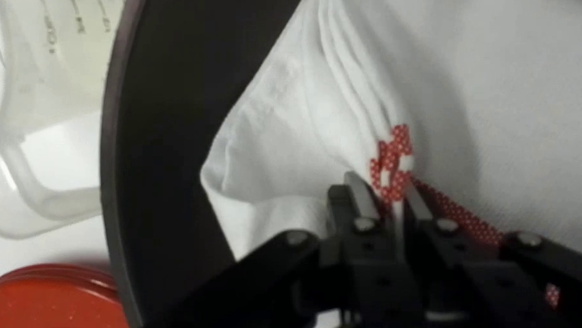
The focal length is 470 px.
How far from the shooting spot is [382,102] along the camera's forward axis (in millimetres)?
151

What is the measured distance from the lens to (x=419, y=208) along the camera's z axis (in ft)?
0.471

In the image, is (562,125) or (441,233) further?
(562,125)

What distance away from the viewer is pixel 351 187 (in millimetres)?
156

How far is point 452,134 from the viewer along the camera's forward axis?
15.7 centimetres

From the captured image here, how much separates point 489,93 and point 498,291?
0.260 feet

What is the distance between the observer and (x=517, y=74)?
15.3cm

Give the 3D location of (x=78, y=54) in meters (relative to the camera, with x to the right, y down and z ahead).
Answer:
(-0.081, -0.042, 0.178)

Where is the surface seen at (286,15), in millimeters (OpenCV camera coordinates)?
(-2, -59, 188)

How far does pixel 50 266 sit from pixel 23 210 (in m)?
0.096

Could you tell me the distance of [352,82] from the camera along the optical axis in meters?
0.155

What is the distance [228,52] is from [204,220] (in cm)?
7.7

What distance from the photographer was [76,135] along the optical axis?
0.253m

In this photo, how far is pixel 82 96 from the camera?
0.629ft

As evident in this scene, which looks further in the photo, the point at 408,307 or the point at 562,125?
the point at 562,125

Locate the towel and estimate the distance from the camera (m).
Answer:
(533, 72), 0.152 m

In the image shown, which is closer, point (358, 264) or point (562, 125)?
point (358, 264)

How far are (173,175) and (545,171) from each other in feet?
0.464
